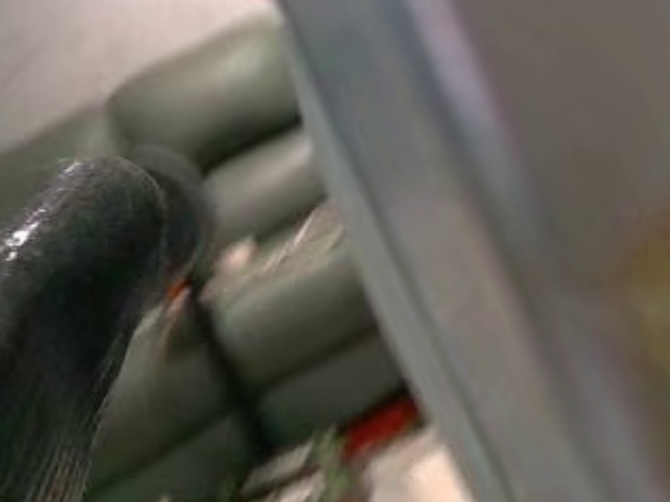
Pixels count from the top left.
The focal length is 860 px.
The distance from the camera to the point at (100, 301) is 81 mm.
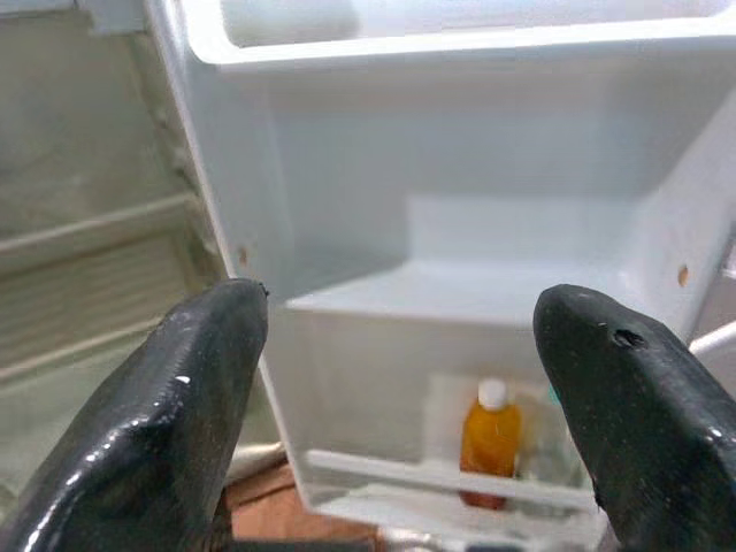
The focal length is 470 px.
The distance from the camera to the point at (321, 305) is 434 mm.
